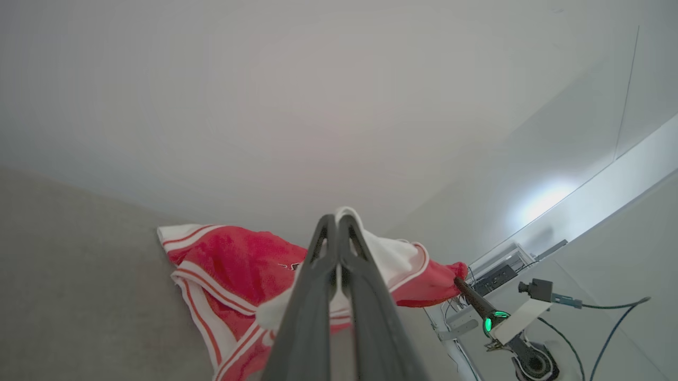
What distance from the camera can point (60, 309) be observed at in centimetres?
21.4

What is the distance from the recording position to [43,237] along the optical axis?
0.247m

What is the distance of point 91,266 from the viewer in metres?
0.258

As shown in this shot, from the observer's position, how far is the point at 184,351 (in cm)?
25.7

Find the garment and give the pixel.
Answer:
(227, 260)

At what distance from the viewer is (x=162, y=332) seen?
0.843 ft

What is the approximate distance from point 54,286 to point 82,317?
4.0 cm

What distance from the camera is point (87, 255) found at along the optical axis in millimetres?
263

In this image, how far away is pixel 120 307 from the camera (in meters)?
0.248

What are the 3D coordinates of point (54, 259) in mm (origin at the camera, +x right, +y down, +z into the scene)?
(-273, 74, 240)

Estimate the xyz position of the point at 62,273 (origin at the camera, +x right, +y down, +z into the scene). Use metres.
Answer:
(-0.261, 0.086, 0.236)

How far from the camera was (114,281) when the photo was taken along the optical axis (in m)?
0.262
